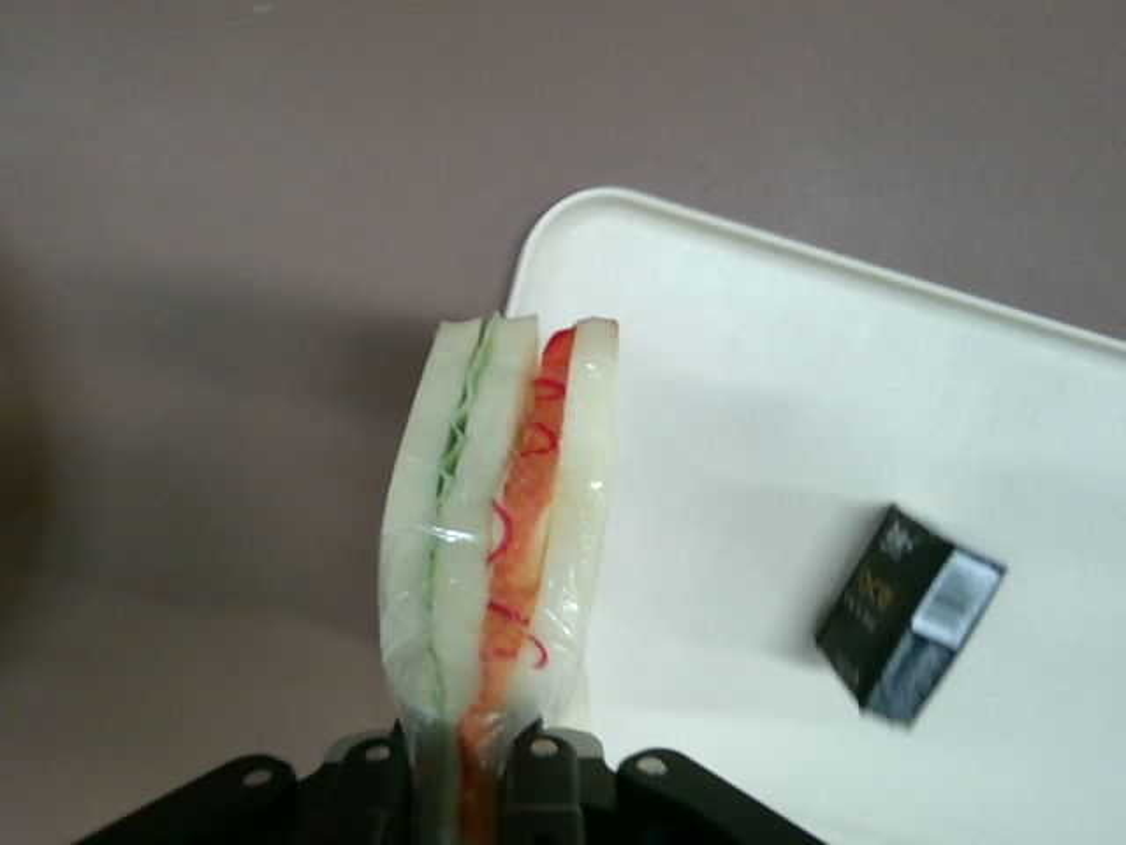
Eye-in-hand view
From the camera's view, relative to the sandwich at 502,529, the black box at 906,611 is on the right.
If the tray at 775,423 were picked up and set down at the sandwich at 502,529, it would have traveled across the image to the left.
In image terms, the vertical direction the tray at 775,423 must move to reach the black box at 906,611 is down.
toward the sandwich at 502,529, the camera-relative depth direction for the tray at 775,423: closer
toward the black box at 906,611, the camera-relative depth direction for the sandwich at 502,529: farther
